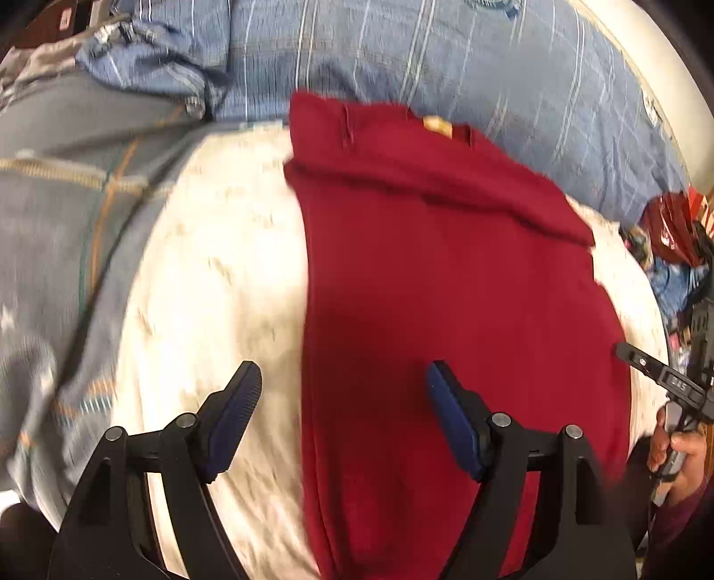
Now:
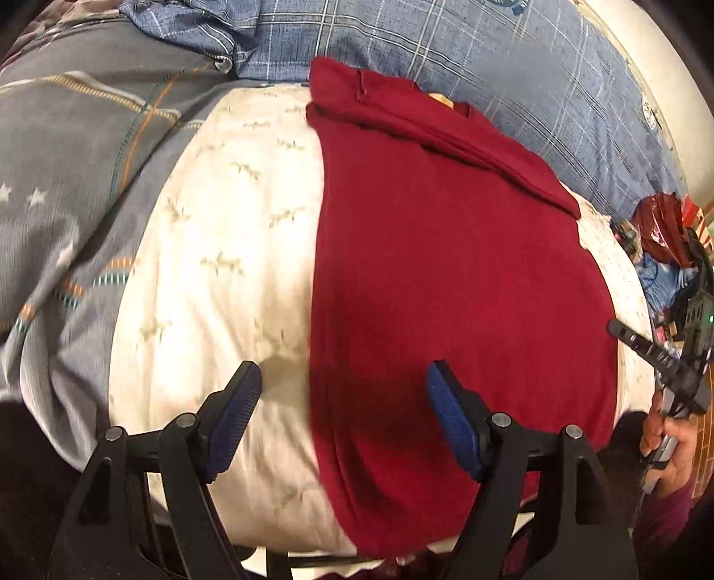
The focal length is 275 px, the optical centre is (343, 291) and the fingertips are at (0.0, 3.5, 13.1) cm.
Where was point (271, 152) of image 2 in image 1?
[246, 233]
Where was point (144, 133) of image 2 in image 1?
[109, 216]
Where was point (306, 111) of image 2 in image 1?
[285, 171]
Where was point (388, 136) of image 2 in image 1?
[382, 191]
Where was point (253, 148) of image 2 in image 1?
[226, 227]
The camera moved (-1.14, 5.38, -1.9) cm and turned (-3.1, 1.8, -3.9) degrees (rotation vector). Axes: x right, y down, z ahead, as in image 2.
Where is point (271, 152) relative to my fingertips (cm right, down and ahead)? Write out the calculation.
Match in image 1: (246, 233)
Lens distortion: too large to triangulate
Estimated depth ≈ 18.2 cm
Right of the camera ≈ -5.5 cm
Down from the camera ≈ -10.4 cm
Offset = (right, down, depth) − fingertips = (-5.5, -10.4, 18.2) − (0.0, 3.5, 13.1) = (-5.5, -13.9, 5.1) cm
Would closing now pinch that exact spot? no
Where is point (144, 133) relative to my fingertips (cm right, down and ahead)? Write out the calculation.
Match in image 1: (109, 216)
Lens distortion: significant, but it mostly cancels in the depth
With the camera's turn undone = (109, 216) rotated by (3.1, -1.8, 3.9) degrees = (96, 180)
Disparity in x = 96 − 144 = -48 px
Pixels from centre = 96 − 343 = -247 px
Depth = (focal length × move right − pixels from centre × move ahead) ÷ disparity = (275 × (-1.14) − (-247) × (-1.9)) ÷ (-48) = (-313.5 − 469.3) ÷ (-48) = -782.8 ÷ (-48) = 16.3 cm
Right of the camera ≈ -17.5 cm
Down from the camera ≈ -13.9 cm
Offset = (right, down, depth) − fingertips = (-17.5, -13.9, 16.3) − (0.0, 3.5, 13.1) = (-17.5, -17.4, 3.2) cm
Would closing now pinch that exact spot? no
